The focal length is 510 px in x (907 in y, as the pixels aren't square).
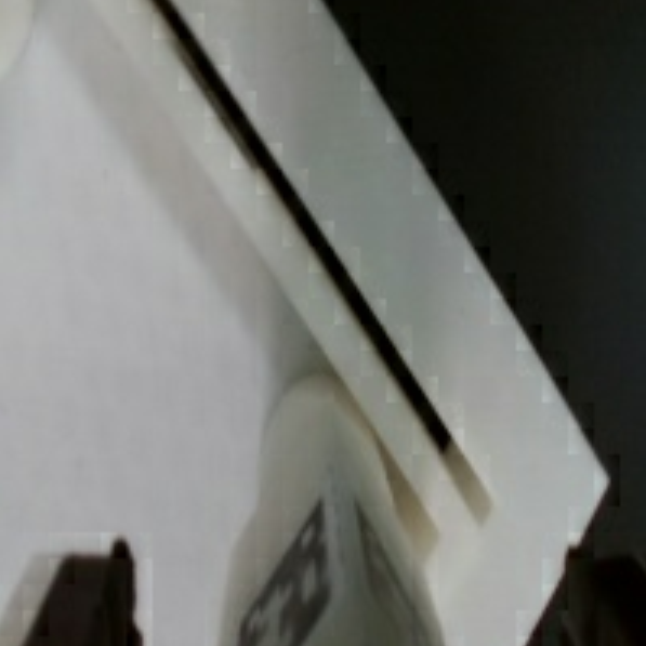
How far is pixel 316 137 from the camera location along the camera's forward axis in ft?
0.34

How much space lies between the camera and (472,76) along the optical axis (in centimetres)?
13.3

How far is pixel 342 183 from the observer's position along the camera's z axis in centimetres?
10.6

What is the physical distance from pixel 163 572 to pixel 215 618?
1.6 cm

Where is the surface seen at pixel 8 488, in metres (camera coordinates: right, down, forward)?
(-0.083, 0.025, 0.135)

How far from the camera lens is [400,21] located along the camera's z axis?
0.13 metres

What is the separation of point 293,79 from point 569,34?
77mm

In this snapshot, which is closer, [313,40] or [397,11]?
[313,40]

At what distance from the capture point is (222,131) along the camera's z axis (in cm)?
10.4

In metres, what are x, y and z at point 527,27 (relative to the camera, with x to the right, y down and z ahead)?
(0.052, -0.043, 0.133)

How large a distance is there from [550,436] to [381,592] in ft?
0.19

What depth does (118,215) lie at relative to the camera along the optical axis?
5.07 inches

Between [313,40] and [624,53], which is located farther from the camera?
[624,53]

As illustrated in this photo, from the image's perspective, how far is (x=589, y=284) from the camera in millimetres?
141

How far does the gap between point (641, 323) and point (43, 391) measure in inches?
6.32

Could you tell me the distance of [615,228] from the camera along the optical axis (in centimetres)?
14.0

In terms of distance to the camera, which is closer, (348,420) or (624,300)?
(348,420)

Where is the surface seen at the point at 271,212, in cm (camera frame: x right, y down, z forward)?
(-1.1, -1.3, 10.6)

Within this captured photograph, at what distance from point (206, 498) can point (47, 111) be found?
0.07 meters

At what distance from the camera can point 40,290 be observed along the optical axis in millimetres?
130

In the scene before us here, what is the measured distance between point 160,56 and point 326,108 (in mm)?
33
